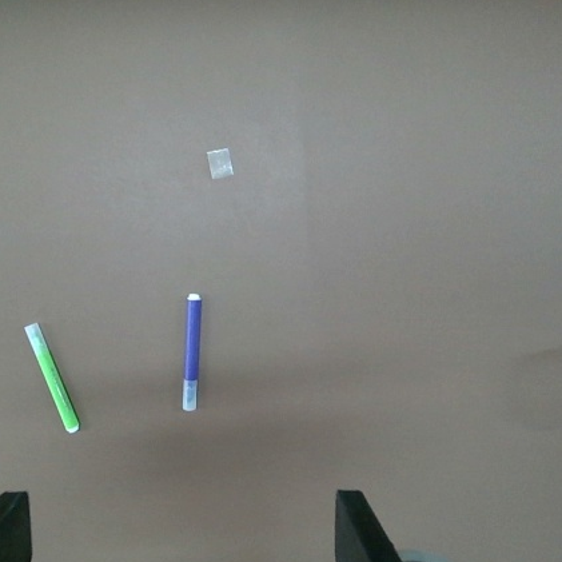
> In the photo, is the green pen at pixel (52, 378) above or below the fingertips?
Above.
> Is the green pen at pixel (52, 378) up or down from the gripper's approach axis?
Down.
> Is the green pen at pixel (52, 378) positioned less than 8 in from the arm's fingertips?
No.
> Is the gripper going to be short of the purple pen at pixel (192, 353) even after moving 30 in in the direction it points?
No.
